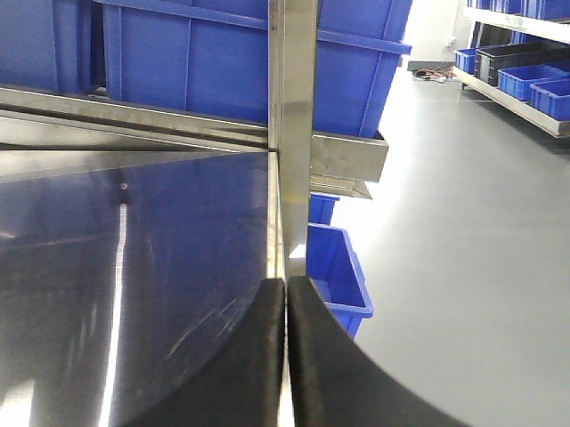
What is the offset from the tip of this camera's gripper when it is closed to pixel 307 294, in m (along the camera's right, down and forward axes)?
(0.005, -0.008, -0.016)

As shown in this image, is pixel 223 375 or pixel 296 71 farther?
pixel 296 71

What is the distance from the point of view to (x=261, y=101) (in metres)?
0.72

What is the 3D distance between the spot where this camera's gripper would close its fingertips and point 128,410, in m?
0.18

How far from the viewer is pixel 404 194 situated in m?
2.22

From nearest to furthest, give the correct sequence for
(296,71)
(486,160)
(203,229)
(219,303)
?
(219,303), (203,229), (296,71), (486,160)

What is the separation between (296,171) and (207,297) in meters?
0.36

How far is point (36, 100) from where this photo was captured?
658mm

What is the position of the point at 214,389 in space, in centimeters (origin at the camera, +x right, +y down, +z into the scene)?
(-1.1, 2.9, 6.8)

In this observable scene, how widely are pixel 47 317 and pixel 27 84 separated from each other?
0.52 meters

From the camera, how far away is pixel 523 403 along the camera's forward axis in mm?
1156

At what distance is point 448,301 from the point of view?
4.931 feet

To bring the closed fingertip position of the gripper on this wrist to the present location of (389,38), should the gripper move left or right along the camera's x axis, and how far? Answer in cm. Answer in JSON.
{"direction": "right", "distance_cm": 16.2}

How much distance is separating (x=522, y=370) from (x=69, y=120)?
1.30 m

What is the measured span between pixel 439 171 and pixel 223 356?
8.476ft

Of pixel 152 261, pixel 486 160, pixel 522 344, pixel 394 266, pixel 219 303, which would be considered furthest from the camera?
pixel 486 160

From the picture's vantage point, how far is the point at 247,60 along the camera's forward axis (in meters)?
0.69

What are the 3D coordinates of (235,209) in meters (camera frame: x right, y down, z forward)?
(-0.055, 0.011, 0.487)

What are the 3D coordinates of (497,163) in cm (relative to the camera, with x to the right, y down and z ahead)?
(125.7, -21.7, 263.0)

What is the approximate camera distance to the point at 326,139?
71.0cm

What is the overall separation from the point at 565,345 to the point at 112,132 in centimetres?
140.3

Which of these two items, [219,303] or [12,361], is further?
[219,303]

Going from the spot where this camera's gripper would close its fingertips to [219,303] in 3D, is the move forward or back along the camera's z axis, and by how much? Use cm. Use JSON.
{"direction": "forward", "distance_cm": 21.7}

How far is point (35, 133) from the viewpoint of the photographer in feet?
2.14

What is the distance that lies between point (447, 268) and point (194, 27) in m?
1.36

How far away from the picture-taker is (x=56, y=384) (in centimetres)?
26.3

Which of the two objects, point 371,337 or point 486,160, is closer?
point 371,337
